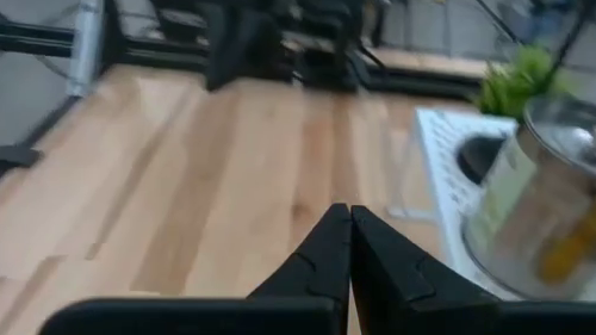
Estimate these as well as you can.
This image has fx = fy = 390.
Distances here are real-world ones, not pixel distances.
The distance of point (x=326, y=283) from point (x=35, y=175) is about 47 centimetres.
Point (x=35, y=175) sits 44 centimetres from the camera.
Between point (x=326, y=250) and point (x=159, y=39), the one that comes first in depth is point (x=326, y=250).
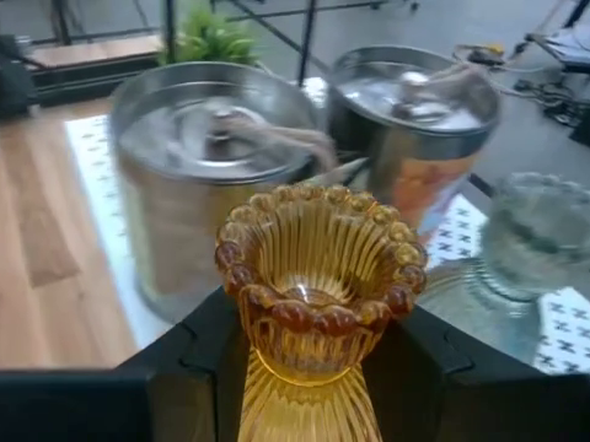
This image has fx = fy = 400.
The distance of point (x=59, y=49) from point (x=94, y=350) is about 51 centimetres.
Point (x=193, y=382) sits 5 centimetres from the camera.
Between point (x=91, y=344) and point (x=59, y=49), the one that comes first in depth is point (x=91, y=344).
